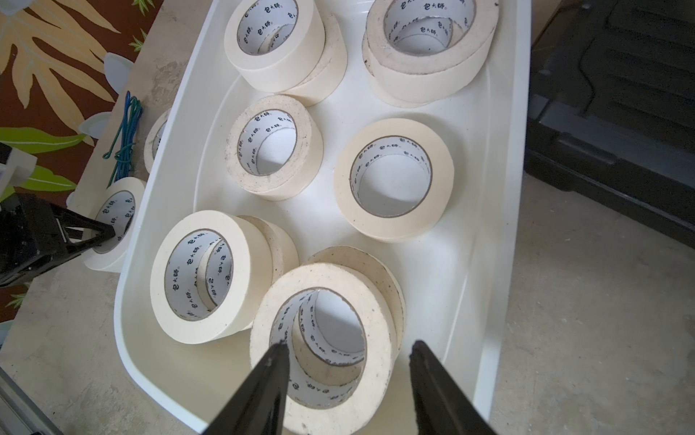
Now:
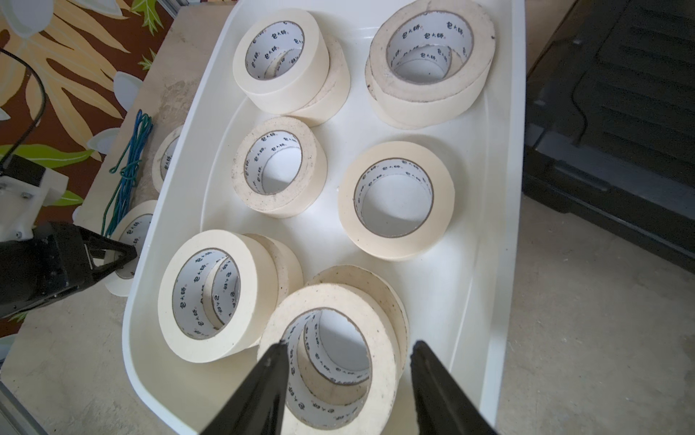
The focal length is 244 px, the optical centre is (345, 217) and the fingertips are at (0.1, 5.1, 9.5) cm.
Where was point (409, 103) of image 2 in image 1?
[408, 76]
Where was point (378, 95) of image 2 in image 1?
[376, 70]
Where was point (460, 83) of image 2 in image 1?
[462, 54]
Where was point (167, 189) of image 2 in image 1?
[157, 169]
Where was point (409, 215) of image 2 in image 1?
[407, 195]
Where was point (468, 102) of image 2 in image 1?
[469, 75]
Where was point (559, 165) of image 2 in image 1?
[563, 138]
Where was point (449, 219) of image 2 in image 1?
[448, 199]
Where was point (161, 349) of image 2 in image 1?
[155, 332]
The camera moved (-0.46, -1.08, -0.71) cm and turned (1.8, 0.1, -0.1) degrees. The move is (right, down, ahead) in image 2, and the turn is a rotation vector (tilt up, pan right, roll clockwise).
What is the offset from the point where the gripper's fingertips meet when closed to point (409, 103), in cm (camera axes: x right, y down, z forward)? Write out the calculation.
Match in image 1: (408, 76)
Lens distortion: small, but non-square pixels can throw off triangulation
Estimated depth ≈ 23.0 cm
Right of the camera ≈ 6.0 cm
Down from the camera ≈ -9.9 cm
Offset = (right, down, depth) - fingertips = (6.0, -9.9, 23.0) - (0.1, 5.1, 9.5) = (5.9, -15.0, 13.5) cm
Between the fingers? no
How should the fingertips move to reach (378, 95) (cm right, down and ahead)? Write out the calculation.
Match in image 1: (376, 70)
Lens distortion: small, but non-square pixels can throw off triangulation
Estimated depth ≈ 25.7 cm
Right of the camera ≈ 3.5 cm
Down from the camera ≈ -12.0 cm
Offset = (right, down, depth) - fingertips = (3.5, -12.0, 25.7) - (0.1, 5.1, 9.5) = (3.4, -17.1, 16.2) cm
Between the fingers? no
